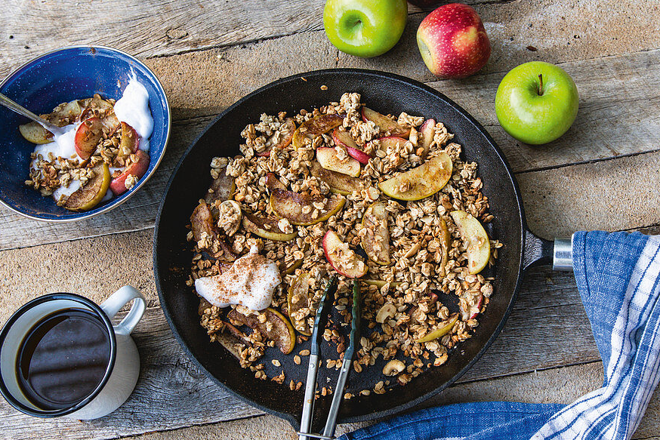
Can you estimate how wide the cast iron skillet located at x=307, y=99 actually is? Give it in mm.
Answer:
309 millimeters
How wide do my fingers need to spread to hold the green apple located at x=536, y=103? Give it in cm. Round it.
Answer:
7 centimeters
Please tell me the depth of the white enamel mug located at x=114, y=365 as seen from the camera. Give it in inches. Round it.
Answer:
20 inches
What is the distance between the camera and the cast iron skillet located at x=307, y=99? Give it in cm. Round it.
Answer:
58 centimeters
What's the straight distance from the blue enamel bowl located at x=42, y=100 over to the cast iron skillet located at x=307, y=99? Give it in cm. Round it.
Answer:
23 centimeters
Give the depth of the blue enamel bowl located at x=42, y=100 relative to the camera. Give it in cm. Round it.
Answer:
58 centimeters
